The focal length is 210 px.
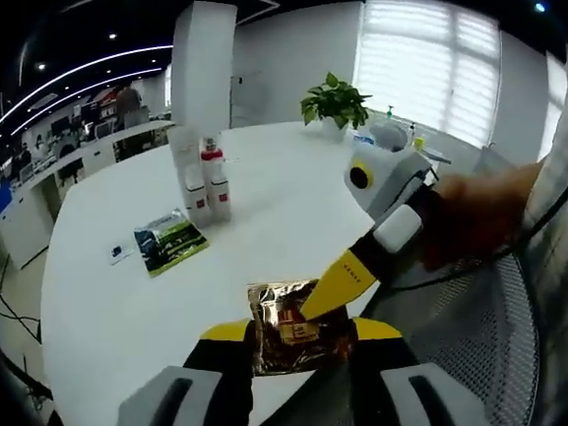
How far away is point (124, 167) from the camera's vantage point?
0.704 meters

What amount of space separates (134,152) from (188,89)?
1201 mm

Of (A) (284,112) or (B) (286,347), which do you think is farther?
(A) (284,112)

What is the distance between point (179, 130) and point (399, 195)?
0.335 meters

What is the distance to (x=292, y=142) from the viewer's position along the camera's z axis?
95.7 centimetres

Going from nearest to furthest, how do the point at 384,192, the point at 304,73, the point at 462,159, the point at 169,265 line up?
the point at 384,192
the point at 169,265
the point at 462,159
the point at 304,73

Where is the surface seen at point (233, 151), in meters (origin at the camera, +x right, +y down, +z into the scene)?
(-0.205, -0.252, 0.804)

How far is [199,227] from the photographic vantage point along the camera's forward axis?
1.213ft

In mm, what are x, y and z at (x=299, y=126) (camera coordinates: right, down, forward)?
(105, -625, 1405)

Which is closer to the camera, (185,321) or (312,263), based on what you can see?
(185,321)

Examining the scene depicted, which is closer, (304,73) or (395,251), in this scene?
(395,251)

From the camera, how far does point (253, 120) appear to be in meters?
3.183

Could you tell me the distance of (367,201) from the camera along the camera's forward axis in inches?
7.32

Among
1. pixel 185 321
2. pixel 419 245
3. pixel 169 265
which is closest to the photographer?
pixel 419 245

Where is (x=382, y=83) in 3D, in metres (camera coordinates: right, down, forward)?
(1.077, -1.504, 1.832)

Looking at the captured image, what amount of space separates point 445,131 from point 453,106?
30.6 centimetres

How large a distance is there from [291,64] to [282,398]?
3.192 metres

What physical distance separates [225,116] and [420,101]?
2.481 m

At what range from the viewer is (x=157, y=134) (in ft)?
8.135

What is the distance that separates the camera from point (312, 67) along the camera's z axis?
2.231 metres

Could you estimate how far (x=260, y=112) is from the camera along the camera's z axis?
3.037 meters

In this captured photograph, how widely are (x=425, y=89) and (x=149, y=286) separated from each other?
255.6cm

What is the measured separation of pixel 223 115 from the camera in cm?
261.8
